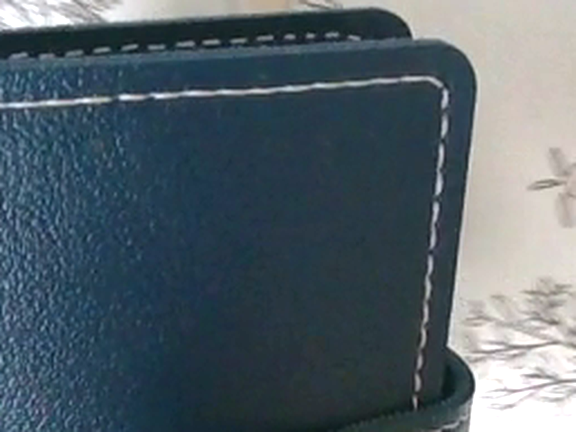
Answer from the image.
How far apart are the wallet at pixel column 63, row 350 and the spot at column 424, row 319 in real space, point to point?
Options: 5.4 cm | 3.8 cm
3.8 cm
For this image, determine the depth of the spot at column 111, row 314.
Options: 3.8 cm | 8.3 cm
8.3 cm
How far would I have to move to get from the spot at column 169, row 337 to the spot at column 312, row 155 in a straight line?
2.2 cm
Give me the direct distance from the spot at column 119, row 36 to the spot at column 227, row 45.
1.2 cm
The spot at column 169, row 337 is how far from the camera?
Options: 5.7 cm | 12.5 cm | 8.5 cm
8.5 cm
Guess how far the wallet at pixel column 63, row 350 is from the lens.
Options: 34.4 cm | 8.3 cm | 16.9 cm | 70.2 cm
8.3 cm
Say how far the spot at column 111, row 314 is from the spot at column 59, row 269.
0.7 cm
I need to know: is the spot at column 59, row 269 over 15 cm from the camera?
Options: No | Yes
No
